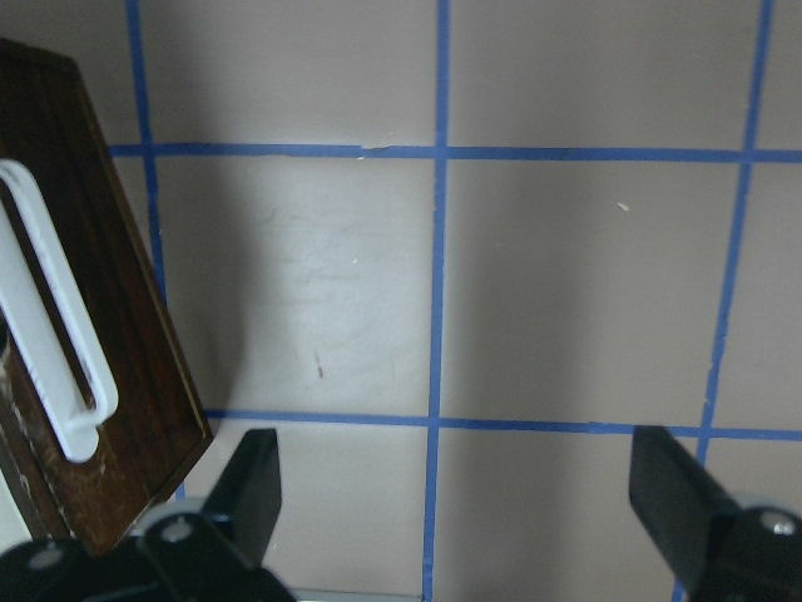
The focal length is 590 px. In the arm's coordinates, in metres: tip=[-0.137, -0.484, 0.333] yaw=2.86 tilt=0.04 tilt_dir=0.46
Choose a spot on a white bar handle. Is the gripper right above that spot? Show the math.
White bar handle: pixel (77, 423)
Going straight down, the gripper lands at: (447, 250)
Gap right in the picture ≈ -0.224 m
Gap up in the picture ≈ -0.075 m
Picture right, in the arm's axes = (cos(yaw), sin(yaw)) = (cos(2.86), sin(2.86)) = (-0.961, 0.278)
Picture up, in the arm's axes = (-sin(yaw), cos(yaw)) = (-0.278, -0.961)
Move = gap right · picture right + gap up · picture up = -0.224 · (-0.961, 0.278) + (-0.075) · (-0.278, -0.961) = (0.236, 0.010) m
New position = tip + move = (-0.137, -0.484) + (0.236, 0.010) = (0.099, -0.474) m
Distance to move = √(0.236² + 0.010²) = 0.236 m
Lined up (within 0.02 m)? 0.236 ≥ 0.02, so no
